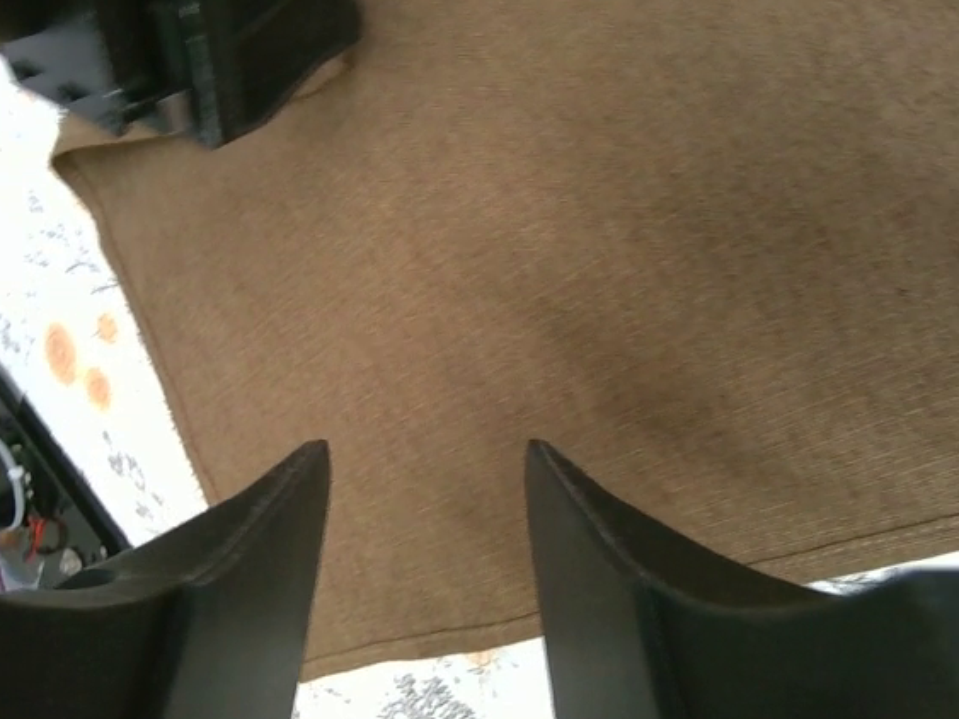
### How much farther forward along the approach axis is the brown cloth napkin located at (632, 210) than the fingertips?
A: 38cm B: 17cm C: 8cm D: 4cm
C

### Is the brown cloth napkin located at (632, 210) to the gripper's left or to its right?
A: right B: left
A

